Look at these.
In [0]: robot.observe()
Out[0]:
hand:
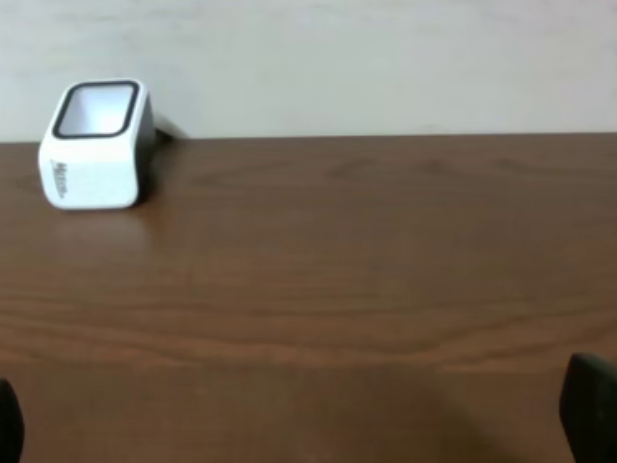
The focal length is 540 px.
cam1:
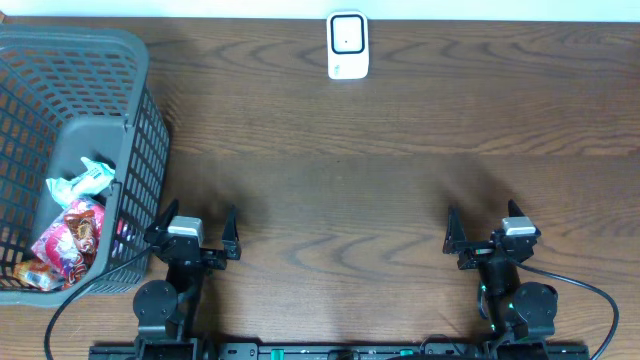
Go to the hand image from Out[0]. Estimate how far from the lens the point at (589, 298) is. 14.6 inches
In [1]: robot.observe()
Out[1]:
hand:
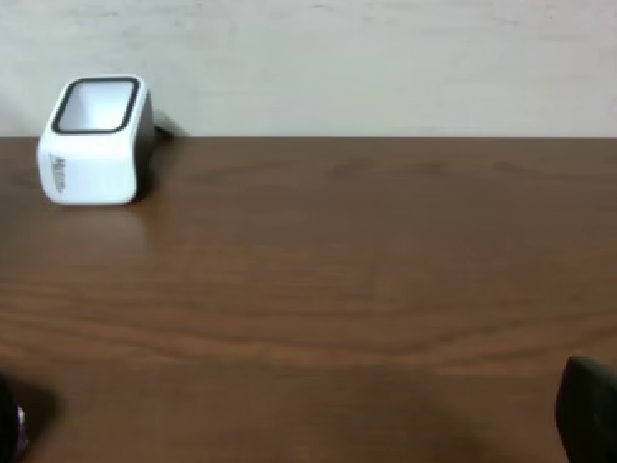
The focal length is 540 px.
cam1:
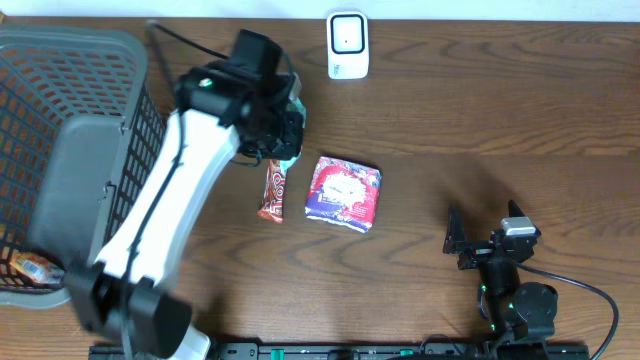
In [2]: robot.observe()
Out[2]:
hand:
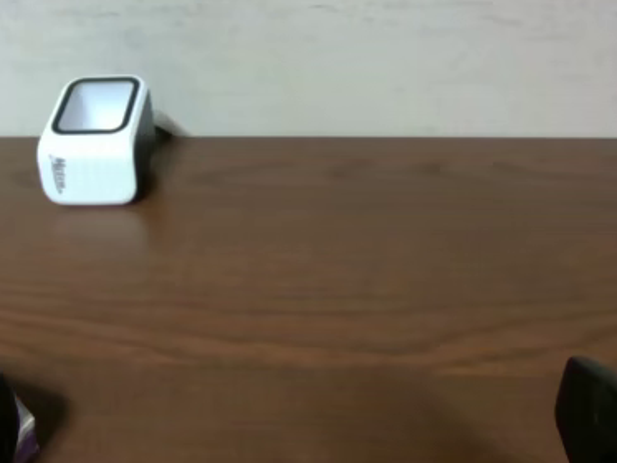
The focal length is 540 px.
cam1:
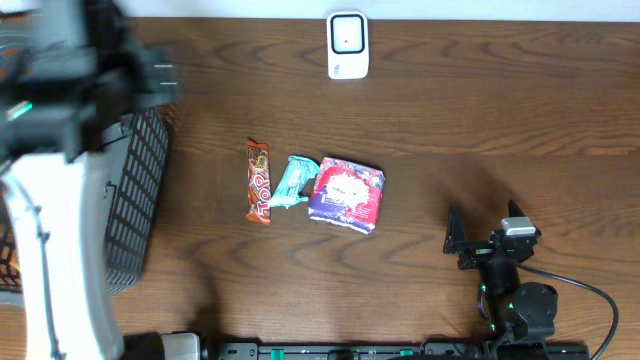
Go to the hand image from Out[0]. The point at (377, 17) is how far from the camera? 21.1 inches
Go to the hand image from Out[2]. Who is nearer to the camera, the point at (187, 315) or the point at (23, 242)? The point at (187, 315)
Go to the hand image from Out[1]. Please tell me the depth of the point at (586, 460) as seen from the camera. 3.6 inches
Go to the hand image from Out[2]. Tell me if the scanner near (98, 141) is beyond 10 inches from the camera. Yes
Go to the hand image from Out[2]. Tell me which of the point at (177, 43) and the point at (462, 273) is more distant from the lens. The point at (177, 43)
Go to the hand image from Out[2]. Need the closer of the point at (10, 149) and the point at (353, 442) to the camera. The point at (353, 442)
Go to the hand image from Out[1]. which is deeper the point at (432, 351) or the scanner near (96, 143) The scanner near (96, 143)
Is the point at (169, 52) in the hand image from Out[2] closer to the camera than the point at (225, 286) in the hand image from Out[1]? No
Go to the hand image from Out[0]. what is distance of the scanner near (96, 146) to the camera 17.7 inches
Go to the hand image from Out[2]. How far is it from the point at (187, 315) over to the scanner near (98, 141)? 7.5 inches
